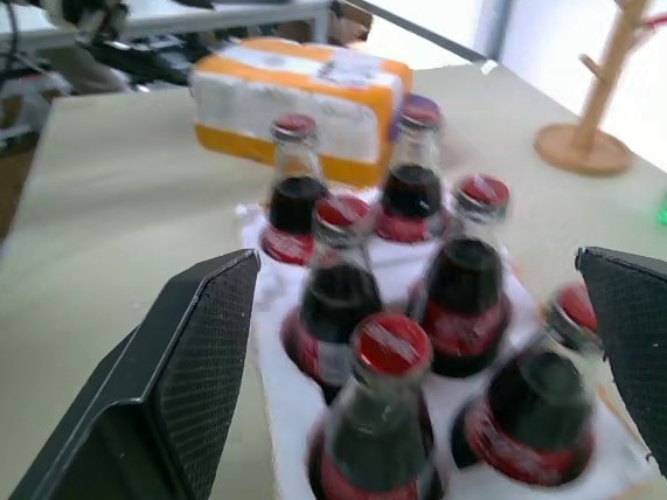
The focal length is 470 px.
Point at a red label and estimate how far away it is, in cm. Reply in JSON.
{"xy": [292, 249], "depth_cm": 30.7}
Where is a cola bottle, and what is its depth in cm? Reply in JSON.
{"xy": [298, 187], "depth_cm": 29.9}
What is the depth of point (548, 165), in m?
0.61
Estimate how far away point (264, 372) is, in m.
0.25
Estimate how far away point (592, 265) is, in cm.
9.9
